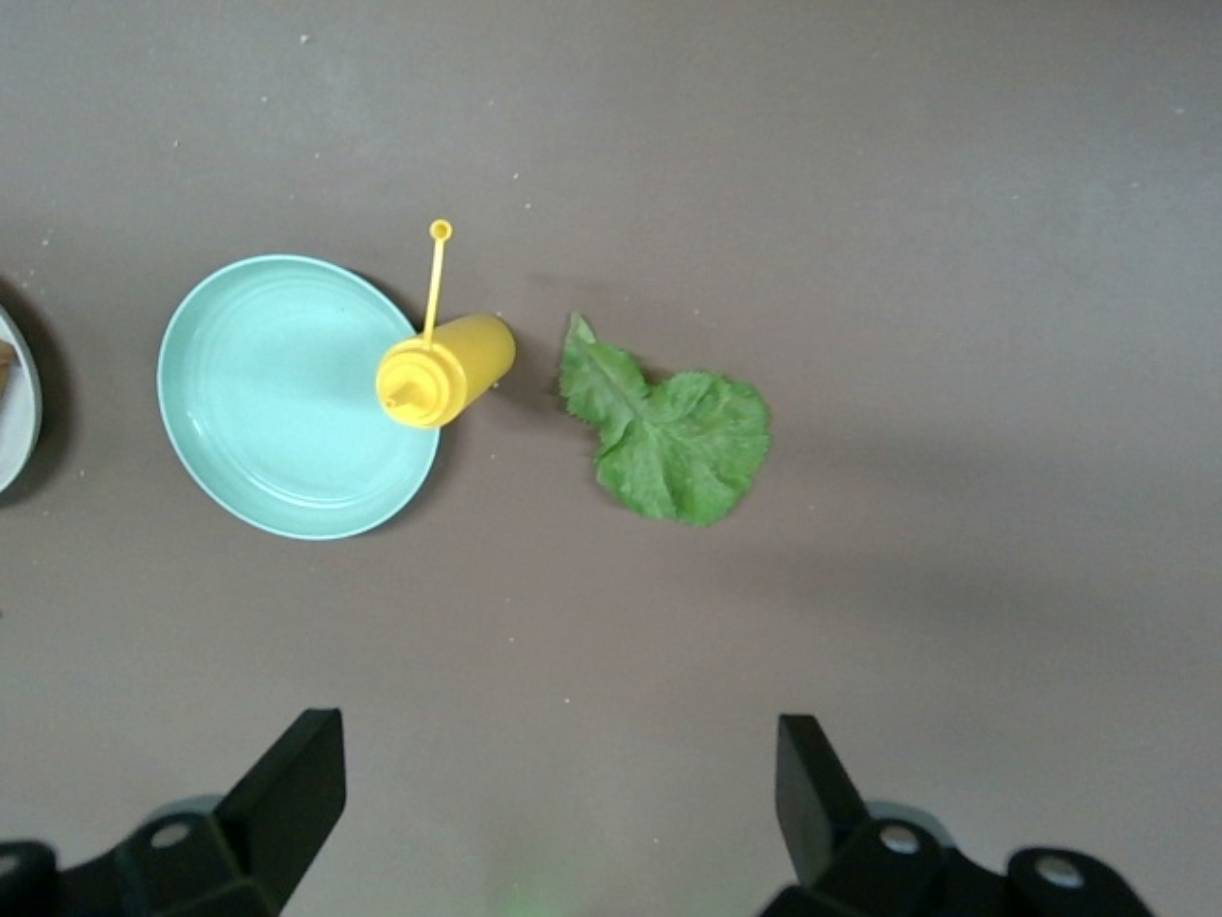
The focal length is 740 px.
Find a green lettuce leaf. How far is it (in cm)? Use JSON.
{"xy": [684, 440], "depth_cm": 51.3}
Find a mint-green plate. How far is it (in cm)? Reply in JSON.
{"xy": [277, 425], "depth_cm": 53.0}
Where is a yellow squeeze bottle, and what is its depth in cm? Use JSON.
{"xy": [440, 371], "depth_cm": 36.7}
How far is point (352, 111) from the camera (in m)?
0.474
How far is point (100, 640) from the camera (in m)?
0.599
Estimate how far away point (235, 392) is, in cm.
52.4
